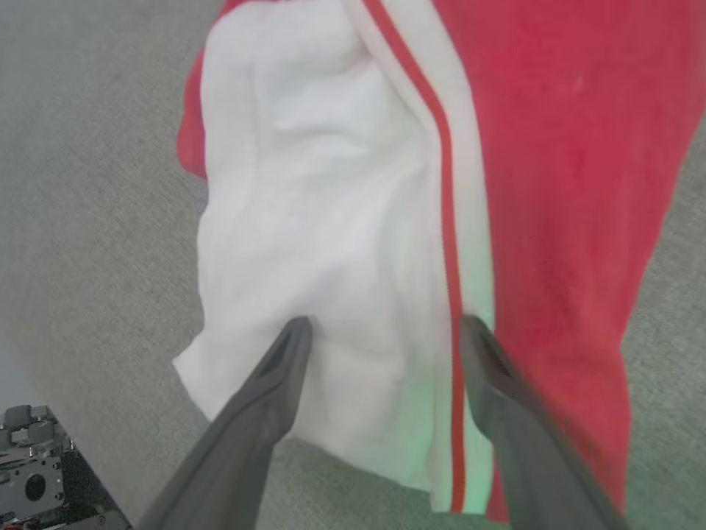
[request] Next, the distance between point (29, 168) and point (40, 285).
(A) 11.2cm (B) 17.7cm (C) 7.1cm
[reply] (C)
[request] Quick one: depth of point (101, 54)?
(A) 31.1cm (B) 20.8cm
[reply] (B)
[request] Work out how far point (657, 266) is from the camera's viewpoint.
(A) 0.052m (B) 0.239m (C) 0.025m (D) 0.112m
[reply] (D)
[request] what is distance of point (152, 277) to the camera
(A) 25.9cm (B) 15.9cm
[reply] (B)
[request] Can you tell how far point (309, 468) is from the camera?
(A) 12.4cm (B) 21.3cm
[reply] (A)
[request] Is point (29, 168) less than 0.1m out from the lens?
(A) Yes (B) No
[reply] (B)
